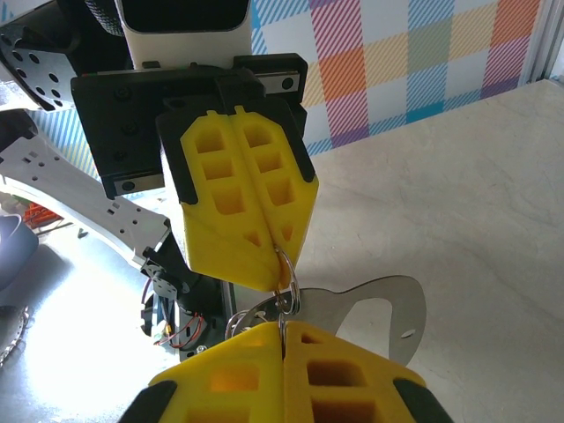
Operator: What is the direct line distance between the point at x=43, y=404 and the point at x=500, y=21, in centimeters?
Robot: Approximately 100.9 centimeters.
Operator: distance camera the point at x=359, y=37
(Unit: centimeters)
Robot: Approximately 62.6 centimeters.
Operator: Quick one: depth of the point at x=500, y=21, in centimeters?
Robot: Approximately 66.3 centimeters.
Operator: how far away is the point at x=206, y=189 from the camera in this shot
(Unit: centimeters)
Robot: Approximately 11.3 centimeters.
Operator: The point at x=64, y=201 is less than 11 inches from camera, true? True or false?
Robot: False.
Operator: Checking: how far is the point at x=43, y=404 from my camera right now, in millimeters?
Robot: Approximately 483 millimeters.
